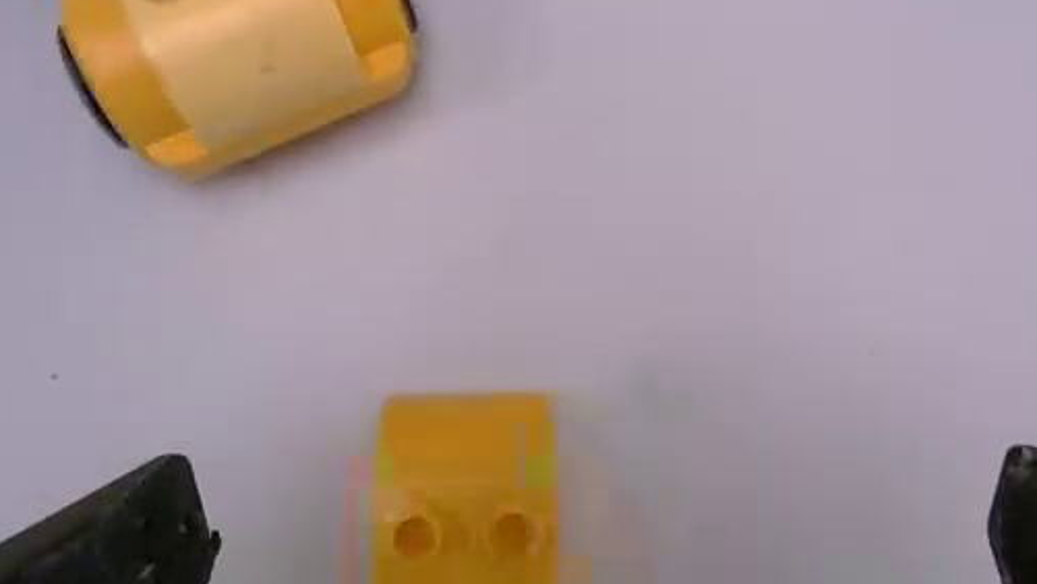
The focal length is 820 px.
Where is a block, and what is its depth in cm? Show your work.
Pixel: (462, 535)
Endpoints: (369, 539), (557, 539)
Apparent span = 557 - 369 = 188 px
True span: about 3.0 cm
Depth = focal length * true span / apparent span = 820 * 3.0 / 188 = 13.1 cm
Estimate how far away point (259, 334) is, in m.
0.158
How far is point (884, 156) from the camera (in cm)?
18.5
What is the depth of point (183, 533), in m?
0.091
